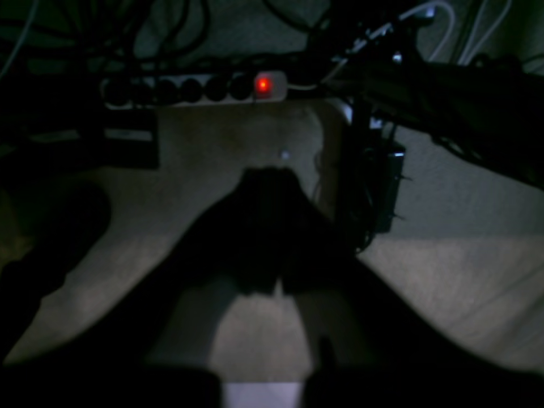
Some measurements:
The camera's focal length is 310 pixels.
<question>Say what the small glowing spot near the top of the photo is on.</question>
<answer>The end of a power strip</answer>
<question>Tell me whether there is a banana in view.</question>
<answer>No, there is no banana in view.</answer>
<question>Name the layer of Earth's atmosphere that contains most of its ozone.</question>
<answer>The stratosphere</answer>
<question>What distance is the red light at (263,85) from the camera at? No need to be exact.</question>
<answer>Maybe 0.51 m.</answer>
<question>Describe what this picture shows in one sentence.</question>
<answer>A dim, blurry view over a greyish surface shows a dark gripper-like shape in front, a power strip with a glowing red light, and a tangle of dark and pale cables.</answer>
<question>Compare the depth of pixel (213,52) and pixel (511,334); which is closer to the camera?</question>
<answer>Pixel (213,52) is closer to the camera.</answer>
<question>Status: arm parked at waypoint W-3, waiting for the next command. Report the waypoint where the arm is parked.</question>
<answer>The arm is parked at waypoint W-3.</answer>
